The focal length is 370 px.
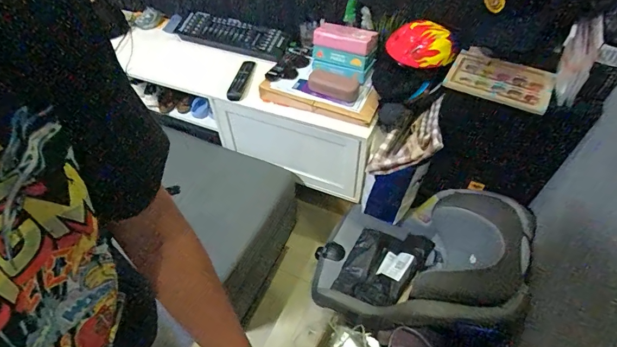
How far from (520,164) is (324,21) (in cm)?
74.8

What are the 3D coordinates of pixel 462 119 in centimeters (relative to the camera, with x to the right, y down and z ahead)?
(44.5, -15.6, 107.1)

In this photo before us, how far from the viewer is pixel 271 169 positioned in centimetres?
141.9

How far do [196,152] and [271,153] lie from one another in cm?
30.8

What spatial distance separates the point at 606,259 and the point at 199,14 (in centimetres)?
152.5

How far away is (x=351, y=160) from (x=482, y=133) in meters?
0.390

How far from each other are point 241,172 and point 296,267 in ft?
1.516

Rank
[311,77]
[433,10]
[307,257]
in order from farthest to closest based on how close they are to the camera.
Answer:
[307,257] → [311,77] → [433,10]

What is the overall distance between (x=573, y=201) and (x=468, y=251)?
0.989 feet

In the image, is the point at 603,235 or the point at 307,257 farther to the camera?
the point at 307,257

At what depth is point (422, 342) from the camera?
1031 mm

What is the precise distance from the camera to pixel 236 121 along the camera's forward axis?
1308 mm

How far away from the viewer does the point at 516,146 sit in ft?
3.390

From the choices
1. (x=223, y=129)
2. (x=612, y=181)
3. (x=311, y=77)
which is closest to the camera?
(x=612, y=181)

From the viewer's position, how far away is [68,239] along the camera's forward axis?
28.4cm

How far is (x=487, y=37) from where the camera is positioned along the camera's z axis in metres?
0.999

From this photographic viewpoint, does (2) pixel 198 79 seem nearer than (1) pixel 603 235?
No

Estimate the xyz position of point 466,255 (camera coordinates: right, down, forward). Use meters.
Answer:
(0.477, 0.249, 1.117)

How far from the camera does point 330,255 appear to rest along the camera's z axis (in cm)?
135.8

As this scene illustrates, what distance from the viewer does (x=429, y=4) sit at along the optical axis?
3.343ft

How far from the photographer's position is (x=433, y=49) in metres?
1.006

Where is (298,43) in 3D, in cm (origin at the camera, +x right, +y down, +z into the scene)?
(-3.6, -46.9, 131.7)

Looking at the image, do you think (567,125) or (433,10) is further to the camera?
(433,10)
